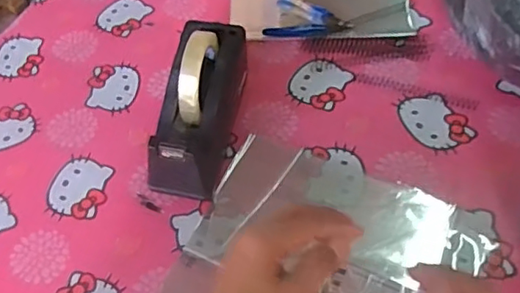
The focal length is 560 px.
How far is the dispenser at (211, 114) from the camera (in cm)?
64.3
